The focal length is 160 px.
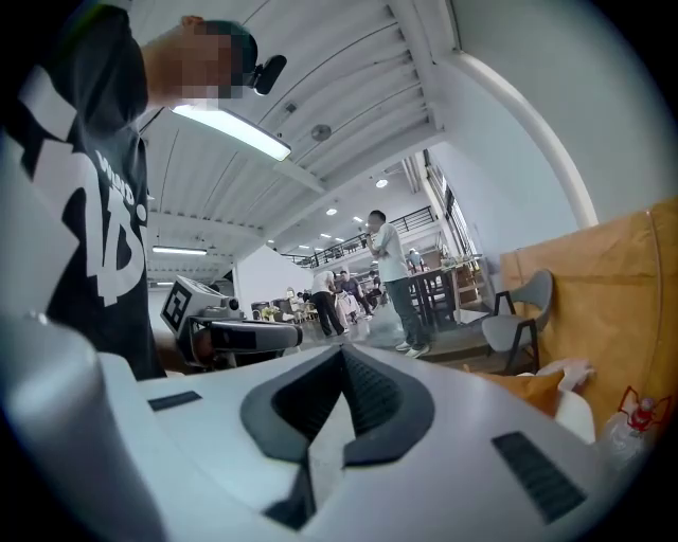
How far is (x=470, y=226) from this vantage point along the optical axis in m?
2.168

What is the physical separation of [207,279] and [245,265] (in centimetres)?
166.7

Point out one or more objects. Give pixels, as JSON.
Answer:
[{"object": "grey chair", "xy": [518, 307]}]

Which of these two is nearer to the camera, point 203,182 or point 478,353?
point 478,353

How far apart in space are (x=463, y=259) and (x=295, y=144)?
2554mm

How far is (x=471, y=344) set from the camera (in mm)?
1253

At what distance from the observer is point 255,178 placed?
1945 millimetres

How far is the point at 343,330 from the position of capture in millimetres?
2869

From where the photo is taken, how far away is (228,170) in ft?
5.373

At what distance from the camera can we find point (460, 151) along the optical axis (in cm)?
138.0

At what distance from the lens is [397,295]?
1633mm

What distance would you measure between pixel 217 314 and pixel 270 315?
7.941 feet

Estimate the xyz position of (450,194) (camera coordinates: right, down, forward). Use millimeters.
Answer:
(2755, -1877, 3272)

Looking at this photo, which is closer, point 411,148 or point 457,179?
point 411,148

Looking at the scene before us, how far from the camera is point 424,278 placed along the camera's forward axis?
2217mm

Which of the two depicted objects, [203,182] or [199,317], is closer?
[199,317]

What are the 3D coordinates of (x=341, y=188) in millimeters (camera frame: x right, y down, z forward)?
(30, -1264, 2331)

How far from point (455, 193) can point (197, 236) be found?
5190mm
